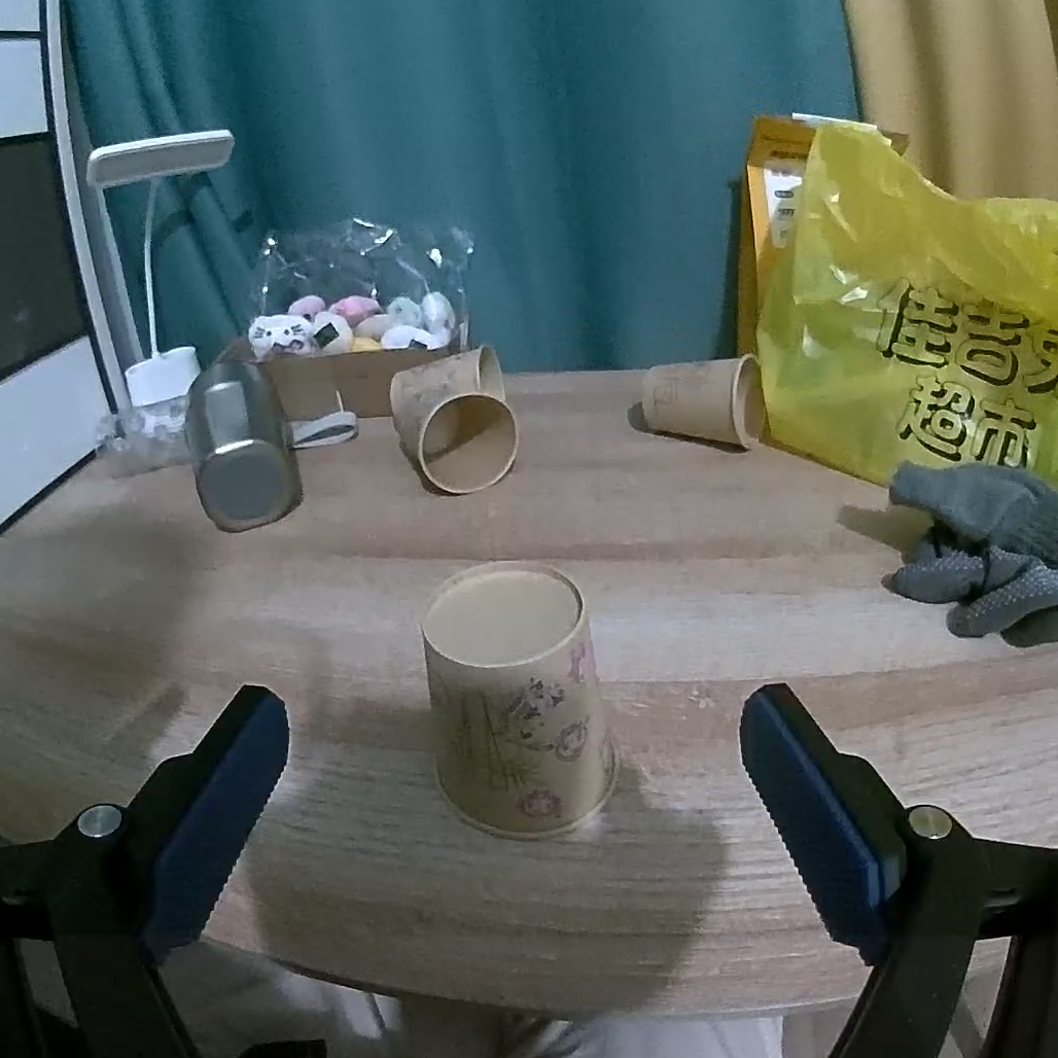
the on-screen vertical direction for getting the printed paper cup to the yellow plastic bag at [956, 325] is up
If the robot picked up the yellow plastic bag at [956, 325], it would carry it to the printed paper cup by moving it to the left in the frame.
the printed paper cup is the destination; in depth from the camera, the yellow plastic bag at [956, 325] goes closer
